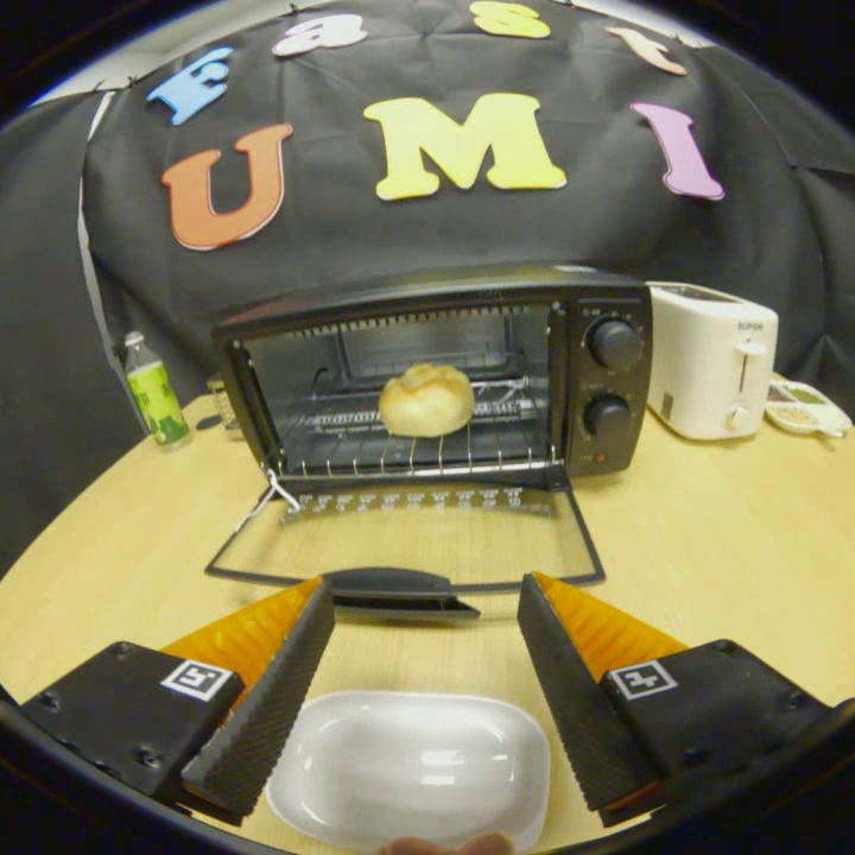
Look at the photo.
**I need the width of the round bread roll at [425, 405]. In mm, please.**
76 mm

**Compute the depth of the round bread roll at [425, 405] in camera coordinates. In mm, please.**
295 mm

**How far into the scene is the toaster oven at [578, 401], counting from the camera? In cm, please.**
26.7 cm

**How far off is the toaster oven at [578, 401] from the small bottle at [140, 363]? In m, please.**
0.538 m

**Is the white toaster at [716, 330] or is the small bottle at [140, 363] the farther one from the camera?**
the small bottle

